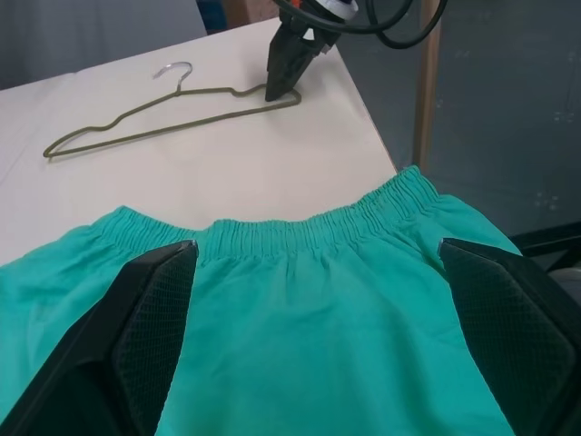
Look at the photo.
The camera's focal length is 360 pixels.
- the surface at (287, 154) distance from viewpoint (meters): 0.297
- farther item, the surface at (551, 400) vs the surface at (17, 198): surface at (17, 198)
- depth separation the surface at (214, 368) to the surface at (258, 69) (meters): 0.256
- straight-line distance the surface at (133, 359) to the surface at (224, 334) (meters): 0.116
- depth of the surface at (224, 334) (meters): 0.175
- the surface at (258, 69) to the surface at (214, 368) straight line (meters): 0.354
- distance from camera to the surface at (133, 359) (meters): 0.064
